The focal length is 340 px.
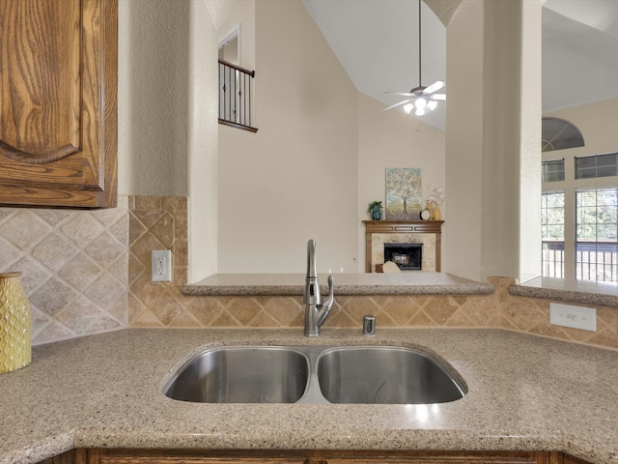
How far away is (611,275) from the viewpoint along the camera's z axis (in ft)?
16.9

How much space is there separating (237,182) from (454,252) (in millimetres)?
3610

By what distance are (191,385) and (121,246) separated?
59cm

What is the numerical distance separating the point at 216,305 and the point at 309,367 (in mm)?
454

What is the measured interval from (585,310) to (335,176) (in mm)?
5477

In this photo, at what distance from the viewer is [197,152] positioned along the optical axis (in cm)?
137

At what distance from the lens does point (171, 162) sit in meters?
1.32

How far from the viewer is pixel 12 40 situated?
787 millimetres

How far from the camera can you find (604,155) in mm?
5121

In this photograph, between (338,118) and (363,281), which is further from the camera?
(338,118)

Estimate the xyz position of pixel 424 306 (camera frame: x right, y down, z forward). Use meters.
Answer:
(0.44, 0.29, 1.31)

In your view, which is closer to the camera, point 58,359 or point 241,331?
point 58,359

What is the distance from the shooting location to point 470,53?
1.41 metres

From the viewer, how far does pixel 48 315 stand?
1.14 meters

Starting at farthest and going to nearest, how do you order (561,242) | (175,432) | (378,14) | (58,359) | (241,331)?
1. (561,242)
2. (378,14)
3. (241,331)
4. (58,359)
5. (175,432)

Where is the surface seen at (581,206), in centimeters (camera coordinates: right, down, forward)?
(429, -40, 538)

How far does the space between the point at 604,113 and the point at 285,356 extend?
247 inches

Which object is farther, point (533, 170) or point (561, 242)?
point (561, 242)

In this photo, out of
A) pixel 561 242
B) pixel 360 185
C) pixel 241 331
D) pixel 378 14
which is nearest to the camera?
pixel 241 331

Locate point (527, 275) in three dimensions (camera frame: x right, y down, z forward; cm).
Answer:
(84, 17, 132)

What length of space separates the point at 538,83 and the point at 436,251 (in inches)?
237

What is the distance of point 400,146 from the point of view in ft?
23.6

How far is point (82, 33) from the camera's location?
34.1 inches
